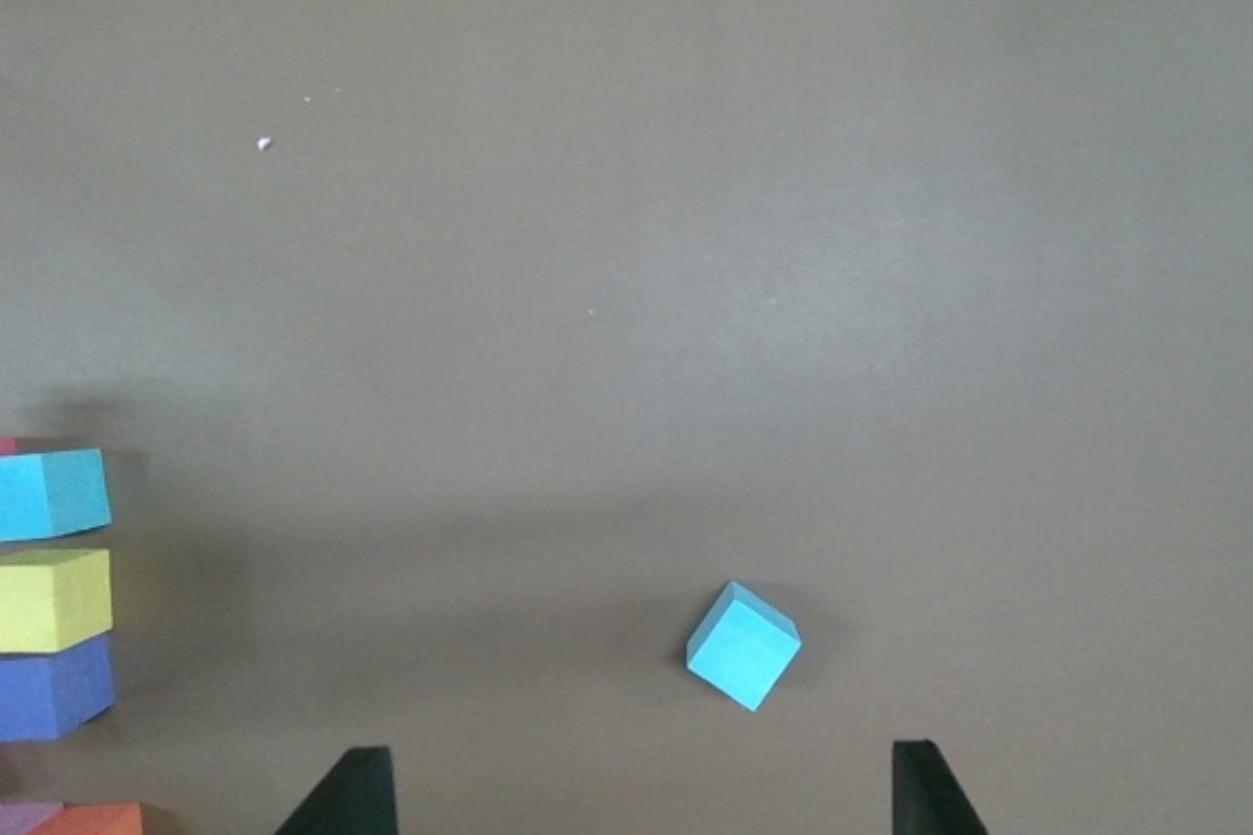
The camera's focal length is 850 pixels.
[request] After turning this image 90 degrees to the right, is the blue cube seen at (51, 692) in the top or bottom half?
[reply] Top.
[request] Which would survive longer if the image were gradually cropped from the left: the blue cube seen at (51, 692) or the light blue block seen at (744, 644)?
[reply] The light blue block.
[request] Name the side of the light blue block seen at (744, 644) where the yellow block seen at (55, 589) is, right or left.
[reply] Left.
